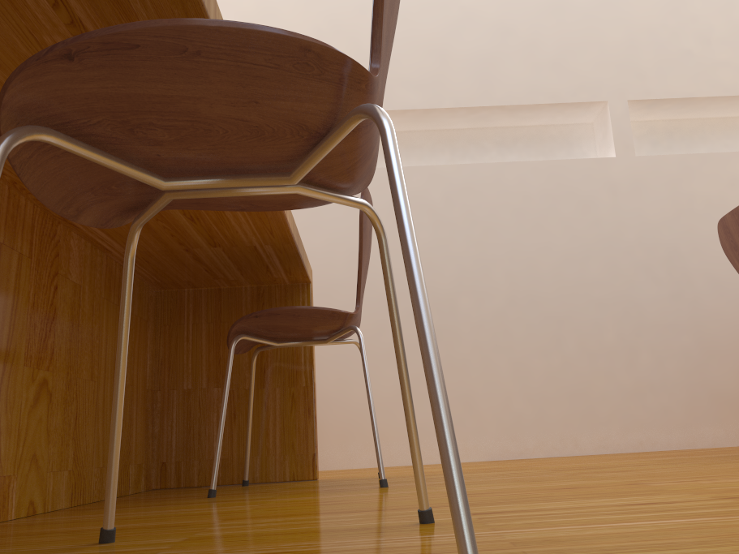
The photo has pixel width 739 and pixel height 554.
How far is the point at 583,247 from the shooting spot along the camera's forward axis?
9.59 feet

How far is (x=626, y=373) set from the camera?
9.22 feet

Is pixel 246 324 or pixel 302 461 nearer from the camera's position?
pixel 246 324

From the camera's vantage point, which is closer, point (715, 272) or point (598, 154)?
point (715, 272)

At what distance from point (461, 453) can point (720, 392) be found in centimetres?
105

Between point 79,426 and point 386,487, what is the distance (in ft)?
2.14

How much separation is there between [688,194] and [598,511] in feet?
8.10

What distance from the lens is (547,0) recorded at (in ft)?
10.4

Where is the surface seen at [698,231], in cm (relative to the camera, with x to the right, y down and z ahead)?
(136, -19, 294)

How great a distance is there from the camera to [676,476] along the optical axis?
1324 millimetres

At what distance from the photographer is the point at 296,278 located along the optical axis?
206 centimetres

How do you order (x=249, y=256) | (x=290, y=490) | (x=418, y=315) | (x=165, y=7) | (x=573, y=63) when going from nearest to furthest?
(x=418, y=315), (x=165, y=7), (x=290, y=490), (x=249, y=256), (x=573, y=63)

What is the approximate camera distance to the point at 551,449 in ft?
9.01

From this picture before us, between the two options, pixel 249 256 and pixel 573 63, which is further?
pixel 573 63

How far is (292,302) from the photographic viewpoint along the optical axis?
2.10m

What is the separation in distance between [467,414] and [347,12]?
1.81 m

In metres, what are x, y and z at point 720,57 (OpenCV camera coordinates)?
(1.55, -0.97, 3.12)

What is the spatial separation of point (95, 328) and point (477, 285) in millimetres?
1644

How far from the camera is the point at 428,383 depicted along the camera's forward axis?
18.5 inches

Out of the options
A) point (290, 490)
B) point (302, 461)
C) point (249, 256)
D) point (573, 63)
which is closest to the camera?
point (290, 490)

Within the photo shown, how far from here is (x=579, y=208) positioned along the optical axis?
2963mm

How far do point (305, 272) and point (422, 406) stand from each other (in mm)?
1026

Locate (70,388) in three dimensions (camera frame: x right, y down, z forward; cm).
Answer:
(-61, 23, 148)
